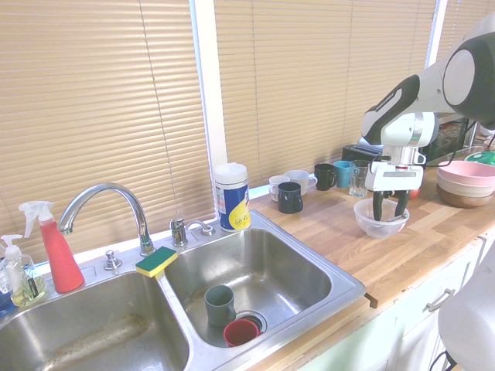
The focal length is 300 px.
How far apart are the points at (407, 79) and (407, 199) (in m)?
0.429
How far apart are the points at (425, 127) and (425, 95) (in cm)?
18.3
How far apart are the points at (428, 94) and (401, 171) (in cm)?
34.9
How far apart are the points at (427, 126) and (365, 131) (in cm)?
13.8
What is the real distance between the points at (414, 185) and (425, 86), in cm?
41.2
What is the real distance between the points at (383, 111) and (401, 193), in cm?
33.3
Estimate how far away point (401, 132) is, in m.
0.741
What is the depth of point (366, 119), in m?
0.769
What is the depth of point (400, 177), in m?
0.870
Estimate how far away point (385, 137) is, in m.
0.754
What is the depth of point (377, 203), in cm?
87.7
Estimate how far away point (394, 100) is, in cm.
64.4
